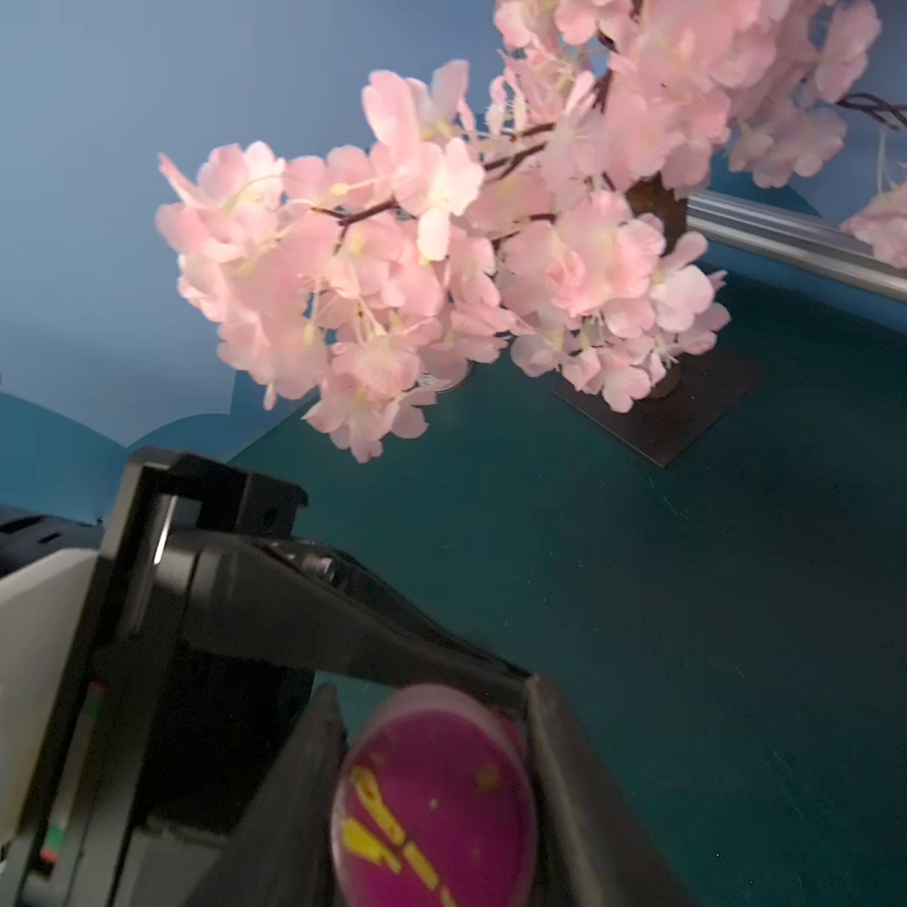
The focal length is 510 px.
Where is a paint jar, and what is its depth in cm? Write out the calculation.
Location: (435, 800)
Opposite edges: (335, 795), (533, 795)
Span in the image = 533 - 335 = 198 px
Actual span ≈ 2.5 cm
Depth = focal length · actual span / span in the image = 510 · 2.5 / 198 = 6.4 cm
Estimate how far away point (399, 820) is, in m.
0.063
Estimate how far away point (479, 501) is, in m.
0.495
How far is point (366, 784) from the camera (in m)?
0.066
